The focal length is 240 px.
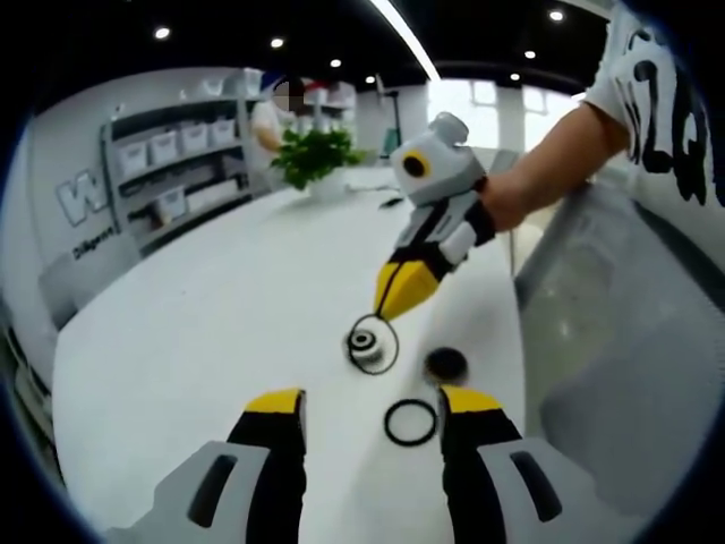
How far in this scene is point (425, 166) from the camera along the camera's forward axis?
196 millimetres

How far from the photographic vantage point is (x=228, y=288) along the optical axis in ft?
1.298

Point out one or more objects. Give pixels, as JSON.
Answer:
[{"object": "held ring", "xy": [376, 372]}]

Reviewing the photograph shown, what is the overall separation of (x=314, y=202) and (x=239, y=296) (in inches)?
25.06

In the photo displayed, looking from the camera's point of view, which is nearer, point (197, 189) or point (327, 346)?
point (327, 346)

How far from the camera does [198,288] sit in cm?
40.7

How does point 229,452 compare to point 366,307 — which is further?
point 366,307

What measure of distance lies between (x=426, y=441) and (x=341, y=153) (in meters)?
0.853

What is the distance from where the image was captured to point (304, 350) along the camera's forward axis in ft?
0.847

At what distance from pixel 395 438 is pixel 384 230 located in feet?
1.494

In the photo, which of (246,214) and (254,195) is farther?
(254,195)

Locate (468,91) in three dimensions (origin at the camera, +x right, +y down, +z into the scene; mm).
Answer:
(1970, -3703, 3394)

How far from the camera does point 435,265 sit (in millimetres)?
177

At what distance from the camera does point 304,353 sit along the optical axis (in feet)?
0.839

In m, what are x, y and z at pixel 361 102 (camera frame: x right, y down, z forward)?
(-0.140, -3.652, 4.041)

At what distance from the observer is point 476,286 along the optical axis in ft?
1.096

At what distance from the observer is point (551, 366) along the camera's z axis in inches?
8.12

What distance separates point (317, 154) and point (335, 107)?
3.470m
